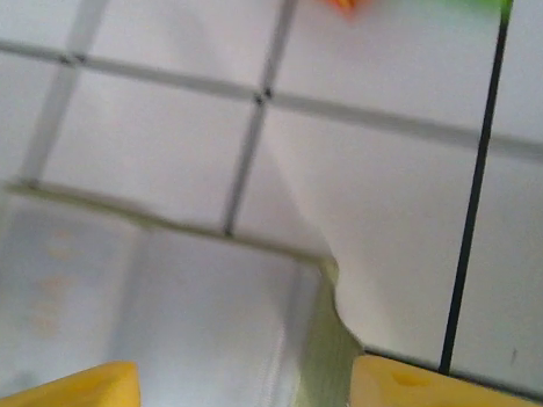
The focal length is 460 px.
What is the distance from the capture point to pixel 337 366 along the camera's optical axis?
0.600 ft

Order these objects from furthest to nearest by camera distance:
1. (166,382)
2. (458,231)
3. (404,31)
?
(404,31)
(458,231)
(166,382)

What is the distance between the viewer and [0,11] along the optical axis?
0.774ft

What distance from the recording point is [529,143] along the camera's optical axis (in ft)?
0.681

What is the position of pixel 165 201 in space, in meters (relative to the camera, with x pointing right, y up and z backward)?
(-0.049, 0.001, -0.207)

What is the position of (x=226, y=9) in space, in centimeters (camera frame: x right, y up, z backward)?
(-2.3, 9.7, -23.0)

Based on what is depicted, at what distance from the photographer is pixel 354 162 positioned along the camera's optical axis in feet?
0.684

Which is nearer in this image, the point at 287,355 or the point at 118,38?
the point at 287,355

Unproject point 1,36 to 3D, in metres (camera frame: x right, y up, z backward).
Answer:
(-0.143, 0.089, -0.232)

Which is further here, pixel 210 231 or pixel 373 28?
pixel 373 28

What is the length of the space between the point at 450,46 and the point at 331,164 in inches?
3.12

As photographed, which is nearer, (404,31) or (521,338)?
(521,338)

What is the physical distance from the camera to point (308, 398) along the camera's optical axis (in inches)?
7.03

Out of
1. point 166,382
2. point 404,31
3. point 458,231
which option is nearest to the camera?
point 166,382

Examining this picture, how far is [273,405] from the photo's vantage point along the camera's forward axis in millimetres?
176

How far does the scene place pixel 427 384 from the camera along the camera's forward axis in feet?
0.254

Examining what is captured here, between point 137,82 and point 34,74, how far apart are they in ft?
0.183

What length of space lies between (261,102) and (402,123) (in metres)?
0.064

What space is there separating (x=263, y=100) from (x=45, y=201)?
0.363 ft

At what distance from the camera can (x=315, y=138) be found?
212mm

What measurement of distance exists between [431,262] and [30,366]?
0.172 m

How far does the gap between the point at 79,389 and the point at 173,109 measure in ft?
0.537

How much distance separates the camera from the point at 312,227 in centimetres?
20.2
